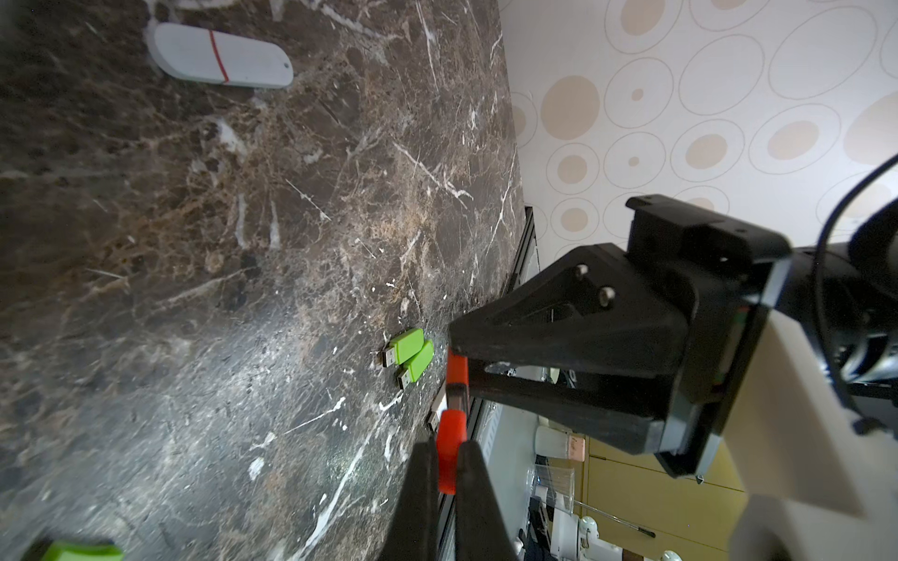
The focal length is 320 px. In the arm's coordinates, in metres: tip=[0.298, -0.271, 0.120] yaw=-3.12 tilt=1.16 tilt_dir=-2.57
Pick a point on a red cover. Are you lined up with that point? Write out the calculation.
Red cover: pixel (450, 456)
Where the gripper would land, going straight down: (445, 458)
Gap right in the picture ≈ -0.006 m
Gap up in the picture ≈ 0.004 m
Picture right, in the arm's axes = (cos(yaw), sin(yaw)) = (cos(-3.12), sin(-3.12)) = (-1.000, -0.022)
Picture up, in the arm's axes = (-sin(yaw), cos(yaw)) = (0.022, -1.000)
Move = gap right · picture right + gap up · picture up = -0.006 · (-1.000, -0.022) + 0.004 · (0.022, -1.000) = (0.006, -0.004) m
Goal = tip + move = (0.298, -0.271) + (0.006, -0.004) = (0.304, -0.275) m
Distance to move = √(0.006² + (-0.004)²) = 0.007 m
Lined up (within 0.02 m)? 0.007 < 0.02, so yes
